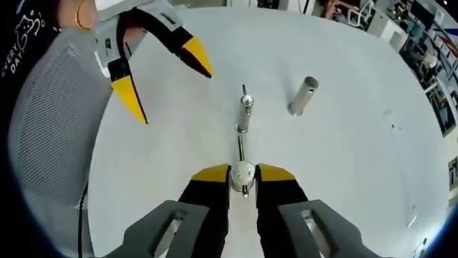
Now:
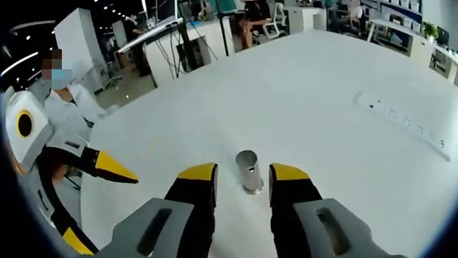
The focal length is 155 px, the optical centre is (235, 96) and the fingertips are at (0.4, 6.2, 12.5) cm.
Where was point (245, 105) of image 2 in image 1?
[313, 58]
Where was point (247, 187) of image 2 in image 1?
[292, 107]
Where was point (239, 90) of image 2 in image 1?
[313, 46]
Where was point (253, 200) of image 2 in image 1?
[291, 120]
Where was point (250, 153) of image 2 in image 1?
[314, 80]
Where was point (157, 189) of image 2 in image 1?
[219, 94]
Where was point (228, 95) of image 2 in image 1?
[303, 44]
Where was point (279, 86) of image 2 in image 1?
[343, 63]
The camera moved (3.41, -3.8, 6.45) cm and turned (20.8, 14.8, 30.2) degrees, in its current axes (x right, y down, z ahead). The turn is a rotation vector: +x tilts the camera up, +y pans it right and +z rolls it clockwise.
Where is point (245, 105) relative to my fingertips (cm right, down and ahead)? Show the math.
Match in image 1: (313, 58)
Lens distortion: too large to triangulate
Depth ≈ 29.8 cm
Right of the camera = (x − centre x) × depth ÷ focal length = (245 − 235) × 29.8 ÷ 155 = 1.9 cm
Down from the camera = (y − centre y) × depth ÷ focal length = (105 − 96) × 29.8 ÷ 155 = 1.7 cm
From the fingertips = (right, down, depth) − fingertips = (1.9, 1.7, 29.8) − (0.4, 6.2, 12.5) = (1.5, -4.5, 17.3) cm
Between the fingers? no
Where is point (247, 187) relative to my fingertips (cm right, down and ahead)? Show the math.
Match in image 1: (292, 107)
Lens distortion: too large to triangulate
Depth ≈ 14.8 cm
Right of the camera ≈ 1.3 cm
Down from the camera ≈ 9.9 cm
From the fingertips = (right, down, depth) − fingertips = (1.3, 9.9, 14.8) − (0.4, 6.2, 12.5) = (0.9, 3.7, 2.3) cm
Between the fingers? no
